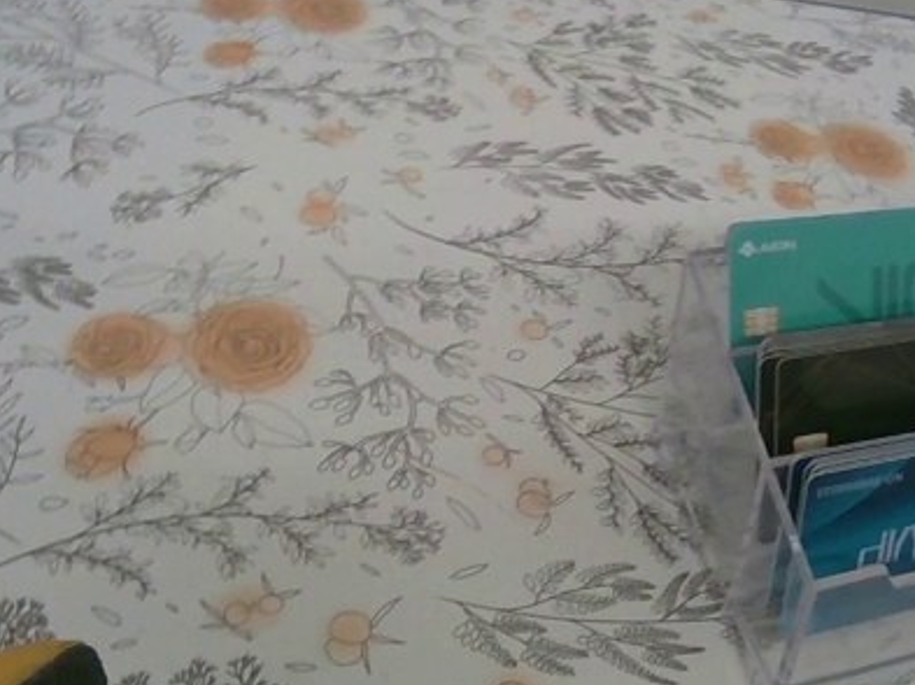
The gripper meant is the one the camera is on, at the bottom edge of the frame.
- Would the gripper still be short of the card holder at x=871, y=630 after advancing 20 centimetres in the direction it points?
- no
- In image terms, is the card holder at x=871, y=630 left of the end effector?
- no
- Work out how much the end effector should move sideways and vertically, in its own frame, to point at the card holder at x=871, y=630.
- right: 9.4 centimetres and down: 11.4 centimetres
